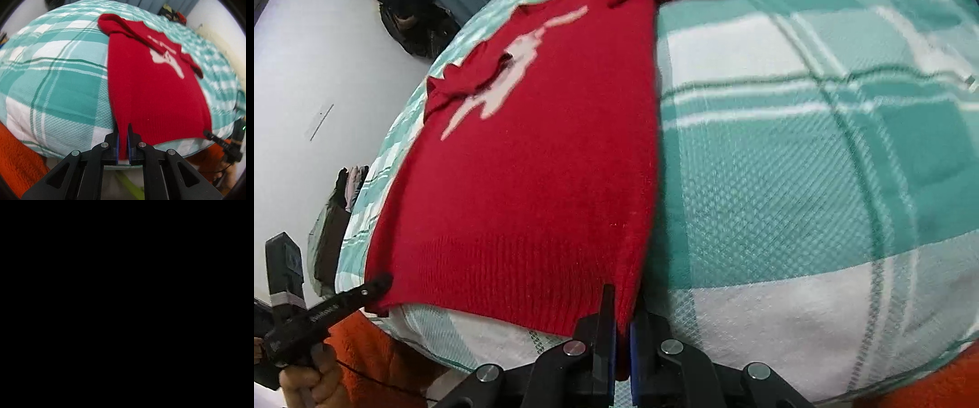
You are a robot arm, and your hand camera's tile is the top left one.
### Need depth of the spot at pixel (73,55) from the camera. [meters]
0.140 meters.

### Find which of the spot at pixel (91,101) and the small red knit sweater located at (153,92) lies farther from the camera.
The small red knit sweater located at (153,92).

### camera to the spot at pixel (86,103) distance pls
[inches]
4.5 inches.

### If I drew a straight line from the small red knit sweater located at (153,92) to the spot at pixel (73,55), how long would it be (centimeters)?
15.9 centimeters.

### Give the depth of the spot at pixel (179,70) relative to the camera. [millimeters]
232 millimeters.

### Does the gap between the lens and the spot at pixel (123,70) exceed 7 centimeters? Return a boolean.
True

